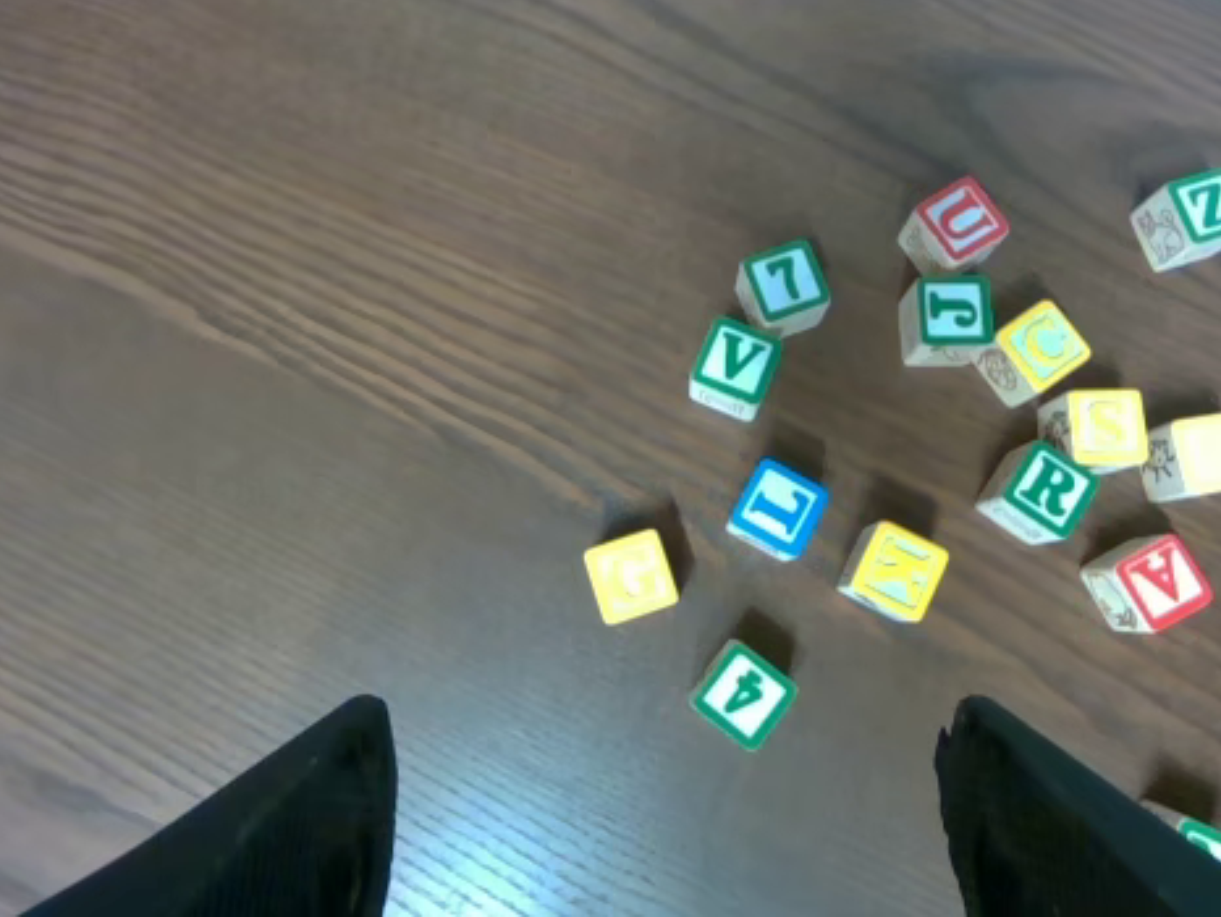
Scanning sideways across the image, starting from which edge, right or left, would the red-faced cube located at (1146, 585) turn up sooner? right
Which edge of the image, right or left, should be trimmed inward to remove the yellow cube located at (630, 572) while keeping the red-faced cube located at (1146, 585)? left
